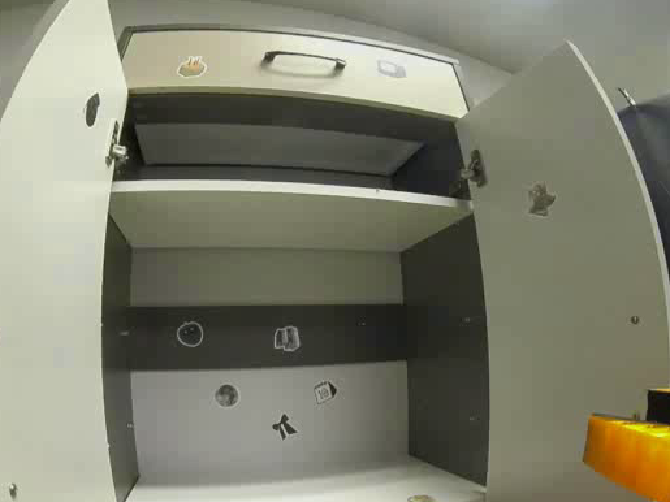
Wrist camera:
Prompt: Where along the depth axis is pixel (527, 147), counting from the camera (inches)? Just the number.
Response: 18.2

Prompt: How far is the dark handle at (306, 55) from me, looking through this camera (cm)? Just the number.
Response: 58.0

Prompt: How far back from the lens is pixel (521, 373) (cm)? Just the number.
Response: 43.0

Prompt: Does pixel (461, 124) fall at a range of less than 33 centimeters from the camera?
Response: No

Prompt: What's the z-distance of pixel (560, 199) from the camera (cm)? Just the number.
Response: 40.5

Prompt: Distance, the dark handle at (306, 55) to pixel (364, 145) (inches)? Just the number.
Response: 8.5

